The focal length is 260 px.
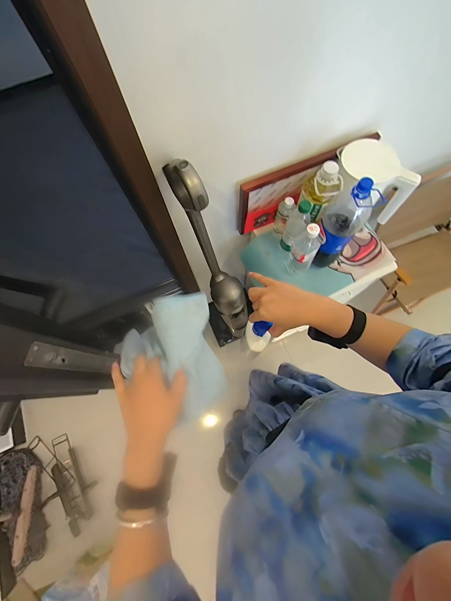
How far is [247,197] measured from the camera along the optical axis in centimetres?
71.7

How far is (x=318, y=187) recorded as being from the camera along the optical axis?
676 mm

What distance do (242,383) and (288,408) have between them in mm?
1028

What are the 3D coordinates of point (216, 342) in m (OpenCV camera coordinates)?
(-0.049, 0.242, 1.459)

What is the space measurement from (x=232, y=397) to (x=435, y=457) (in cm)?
132.4

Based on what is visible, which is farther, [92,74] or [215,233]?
[215,233]

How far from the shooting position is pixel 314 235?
64.1 cm

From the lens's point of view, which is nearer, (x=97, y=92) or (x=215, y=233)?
(x=97, y=92)

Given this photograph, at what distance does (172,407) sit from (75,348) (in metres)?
0.182

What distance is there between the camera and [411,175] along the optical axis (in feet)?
2.084

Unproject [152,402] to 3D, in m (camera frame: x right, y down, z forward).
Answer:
(-0.099, 0.140, 0.348)

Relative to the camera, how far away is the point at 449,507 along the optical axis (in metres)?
0.167

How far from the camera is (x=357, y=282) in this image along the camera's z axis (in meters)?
0.841

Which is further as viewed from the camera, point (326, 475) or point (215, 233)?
point (215, 233)

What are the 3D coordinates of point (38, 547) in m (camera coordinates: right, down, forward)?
(-0.896, 1.185, 1.223)

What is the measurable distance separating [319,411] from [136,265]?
1430 mm

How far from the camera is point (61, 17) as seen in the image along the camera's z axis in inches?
12.01

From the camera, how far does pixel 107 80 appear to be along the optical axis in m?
0.377

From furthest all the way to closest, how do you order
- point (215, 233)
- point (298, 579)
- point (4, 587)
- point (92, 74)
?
1. point (4, 587)
2. point (215, 233)
3. point (92, 74)
4. point (298, 579)

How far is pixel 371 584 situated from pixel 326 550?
0.116 feet

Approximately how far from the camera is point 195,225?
0.630 m

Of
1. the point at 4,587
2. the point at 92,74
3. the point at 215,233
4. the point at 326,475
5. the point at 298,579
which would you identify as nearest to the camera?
the point at 298,579

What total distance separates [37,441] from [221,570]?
5.324 feet
